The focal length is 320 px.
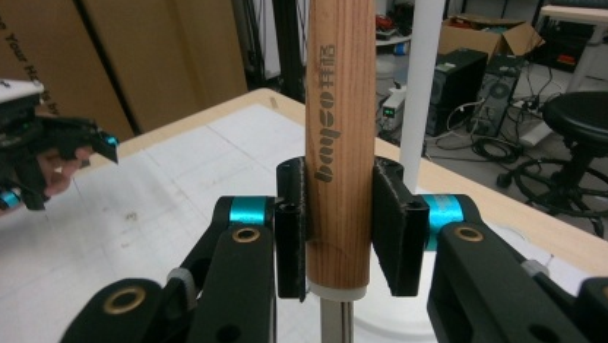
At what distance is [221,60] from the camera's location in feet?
6.528

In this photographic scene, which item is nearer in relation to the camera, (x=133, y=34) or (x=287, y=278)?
(x=287, y=278)

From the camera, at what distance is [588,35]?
6.539 feet

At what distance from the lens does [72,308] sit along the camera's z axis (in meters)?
0.342

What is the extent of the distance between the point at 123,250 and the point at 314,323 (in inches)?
10.39

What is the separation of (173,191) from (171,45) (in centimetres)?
156.3

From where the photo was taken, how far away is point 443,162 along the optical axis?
1.506m

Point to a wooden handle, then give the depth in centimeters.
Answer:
(339,135), 9.1 centimeters

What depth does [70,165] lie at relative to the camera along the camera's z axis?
0.403 m

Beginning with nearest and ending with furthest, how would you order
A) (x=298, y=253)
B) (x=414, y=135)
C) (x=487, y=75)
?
(x=298, y=253) → (x=414, y=135) → (x=487, y=75)

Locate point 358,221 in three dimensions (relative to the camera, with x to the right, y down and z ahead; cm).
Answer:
(1.6, 1.5, 9.5)

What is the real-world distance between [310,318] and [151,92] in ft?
5.947

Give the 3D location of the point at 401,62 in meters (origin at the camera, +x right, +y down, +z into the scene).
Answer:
(0.762, -0.859, 2.483)

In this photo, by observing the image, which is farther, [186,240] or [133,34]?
[133,34]

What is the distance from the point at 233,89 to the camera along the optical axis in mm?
2134

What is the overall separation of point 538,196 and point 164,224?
4.046 feet

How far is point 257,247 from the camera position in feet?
0.205

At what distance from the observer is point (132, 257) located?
39.4 centimetres
